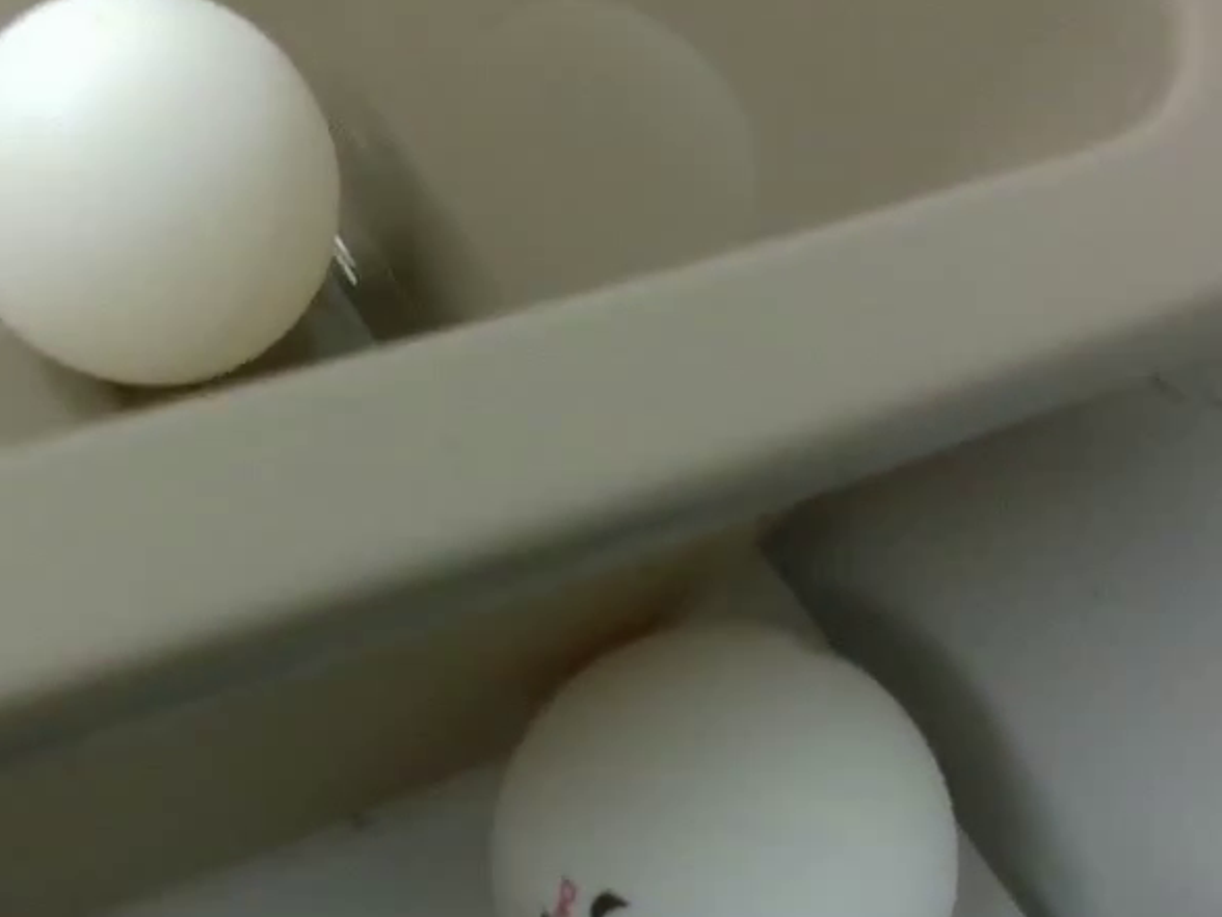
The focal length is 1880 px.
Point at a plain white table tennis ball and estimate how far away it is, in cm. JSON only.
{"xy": [136, 167], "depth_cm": 18.0}
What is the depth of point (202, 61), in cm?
18.1
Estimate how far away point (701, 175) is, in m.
0.186
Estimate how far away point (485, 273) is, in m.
0.218
